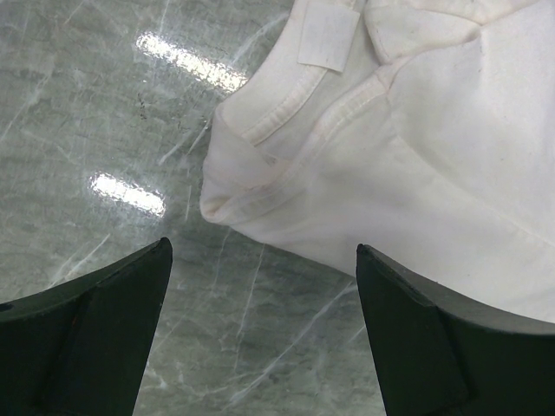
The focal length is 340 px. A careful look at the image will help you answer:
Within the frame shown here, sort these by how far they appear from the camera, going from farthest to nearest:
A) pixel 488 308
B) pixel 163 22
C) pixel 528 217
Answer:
pixel 528 217
pixel 163 22
pixel 488 308

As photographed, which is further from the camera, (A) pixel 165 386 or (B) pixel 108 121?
(A) pixel 165 386

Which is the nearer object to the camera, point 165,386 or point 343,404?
point 165,386

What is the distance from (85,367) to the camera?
0.279ft

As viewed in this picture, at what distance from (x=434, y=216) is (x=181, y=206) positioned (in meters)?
0.14

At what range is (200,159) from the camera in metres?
0.18

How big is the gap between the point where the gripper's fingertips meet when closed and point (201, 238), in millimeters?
56

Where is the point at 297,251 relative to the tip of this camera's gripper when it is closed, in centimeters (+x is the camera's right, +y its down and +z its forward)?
(1.8, 0.5, 4.0)

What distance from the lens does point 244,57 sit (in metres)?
0.17

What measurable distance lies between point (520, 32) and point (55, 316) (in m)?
0.23

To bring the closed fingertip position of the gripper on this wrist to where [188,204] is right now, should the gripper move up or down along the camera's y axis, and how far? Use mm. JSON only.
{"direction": "up", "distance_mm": 21}

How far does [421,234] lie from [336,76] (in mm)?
99

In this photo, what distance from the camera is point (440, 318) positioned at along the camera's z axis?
0.242ft

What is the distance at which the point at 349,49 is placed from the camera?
17.1 cm

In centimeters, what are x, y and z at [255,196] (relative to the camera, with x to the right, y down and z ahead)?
(-1.0, -0.7, 16.6)

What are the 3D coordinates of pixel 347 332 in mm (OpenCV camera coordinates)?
(46, 79, 219)

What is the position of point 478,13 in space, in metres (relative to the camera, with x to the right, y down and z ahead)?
(0.103, -0.100, 0.170)

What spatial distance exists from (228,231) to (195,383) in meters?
0.10

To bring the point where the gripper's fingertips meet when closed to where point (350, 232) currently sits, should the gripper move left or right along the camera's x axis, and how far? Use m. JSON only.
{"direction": "right", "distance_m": 0.048}

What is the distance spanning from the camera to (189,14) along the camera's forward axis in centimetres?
16.4

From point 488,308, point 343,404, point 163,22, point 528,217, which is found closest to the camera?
point 488,308

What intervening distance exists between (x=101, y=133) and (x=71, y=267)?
77mm

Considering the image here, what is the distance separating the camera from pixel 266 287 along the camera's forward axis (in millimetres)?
205

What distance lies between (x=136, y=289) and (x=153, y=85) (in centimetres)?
10.7

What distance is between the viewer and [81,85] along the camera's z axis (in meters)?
0.17

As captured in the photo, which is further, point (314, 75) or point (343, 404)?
point (343, 404)

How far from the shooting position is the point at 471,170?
18.4cm
